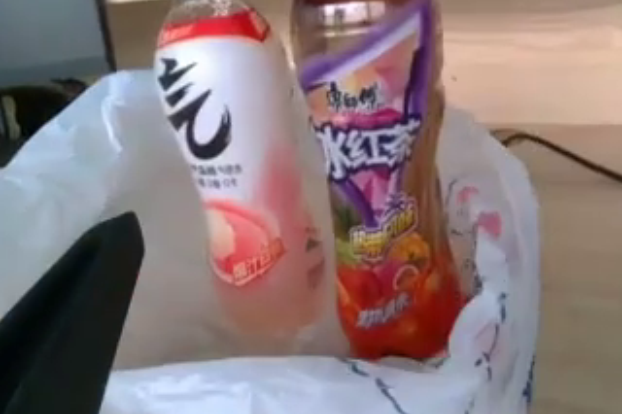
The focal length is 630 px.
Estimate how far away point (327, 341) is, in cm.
35.4
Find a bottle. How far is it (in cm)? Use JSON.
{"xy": [364, 16], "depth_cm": 24.5}
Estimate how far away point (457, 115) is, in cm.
36.0
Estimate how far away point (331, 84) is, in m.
0.26
